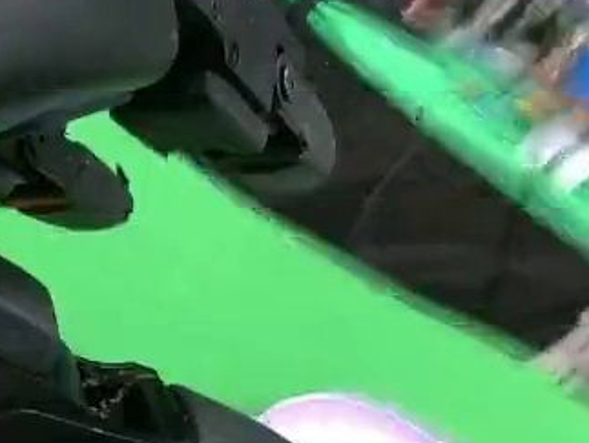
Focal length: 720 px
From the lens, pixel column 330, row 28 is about 109 cm away.
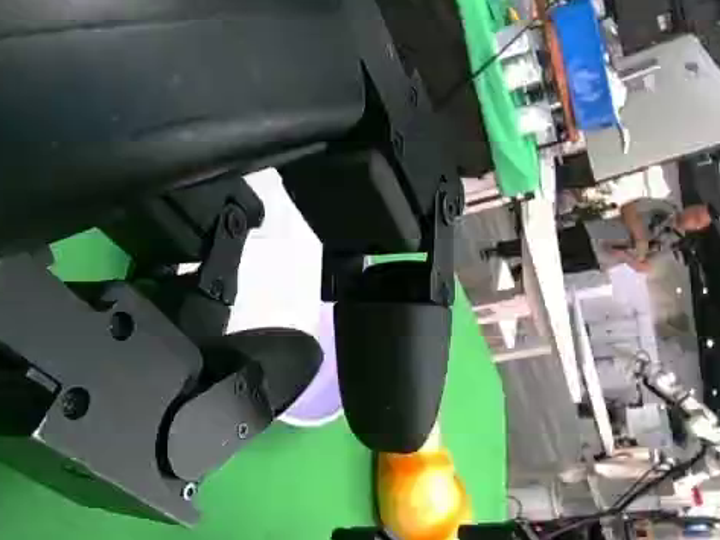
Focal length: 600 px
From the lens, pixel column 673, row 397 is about 217 cm away.
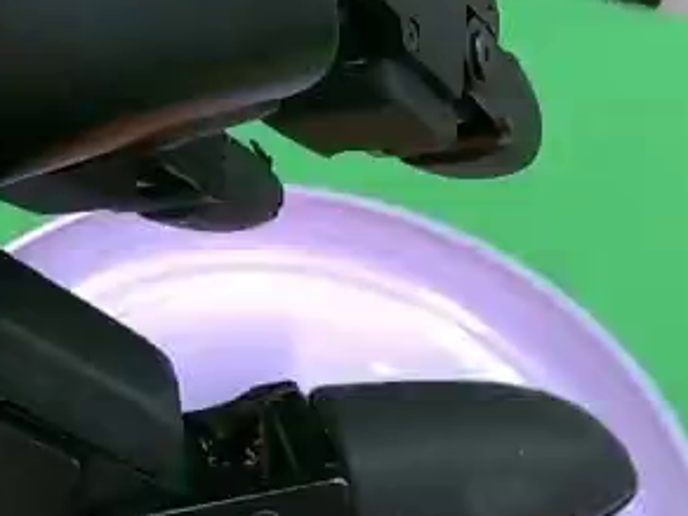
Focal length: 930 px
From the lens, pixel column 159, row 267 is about 26 cm away.
